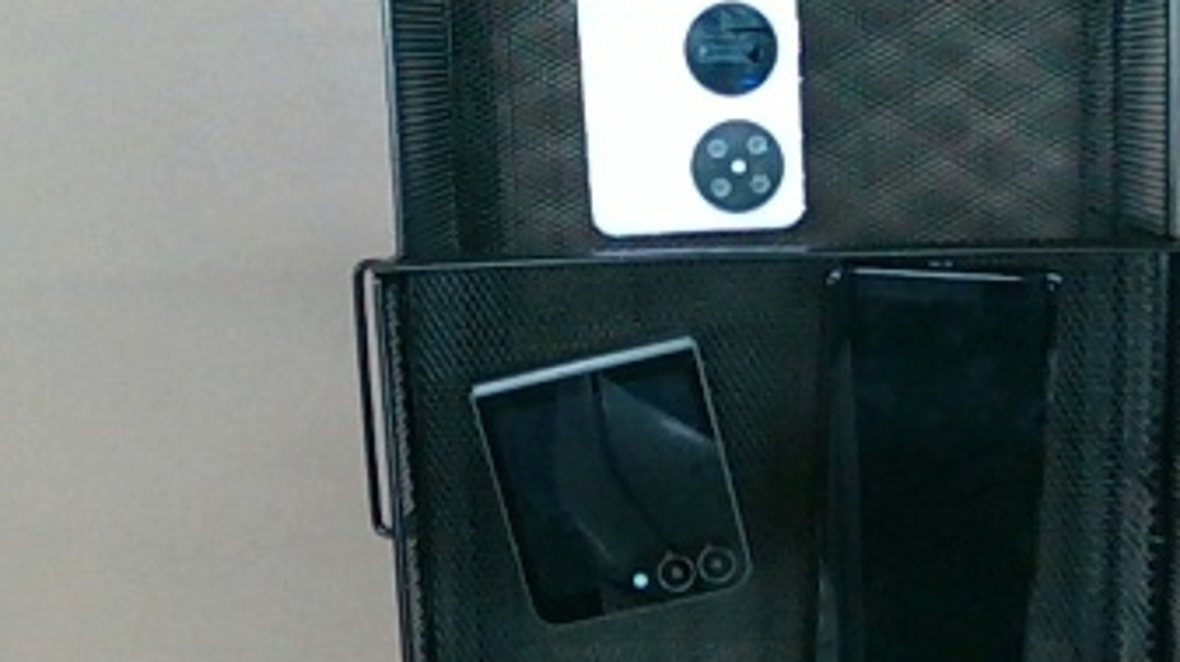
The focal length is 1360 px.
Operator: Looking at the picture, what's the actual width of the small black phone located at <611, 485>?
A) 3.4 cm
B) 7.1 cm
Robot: B) 7.1 cm
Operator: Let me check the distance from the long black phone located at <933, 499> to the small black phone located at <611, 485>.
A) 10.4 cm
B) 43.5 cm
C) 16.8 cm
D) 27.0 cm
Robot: A) 10.4 cm
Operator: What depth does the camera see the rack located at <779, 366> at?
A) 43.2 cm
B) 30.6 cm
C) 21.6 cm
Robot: A) 43.2 cm
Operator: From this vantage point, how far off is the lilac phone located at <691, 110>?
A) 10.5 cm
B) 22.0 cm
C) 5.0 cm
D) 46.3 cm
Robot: D) 46.3 cm
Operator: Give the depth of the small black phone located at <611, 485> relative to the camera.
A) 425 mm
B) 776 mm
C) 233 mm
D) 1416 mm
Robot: A) 425 mm
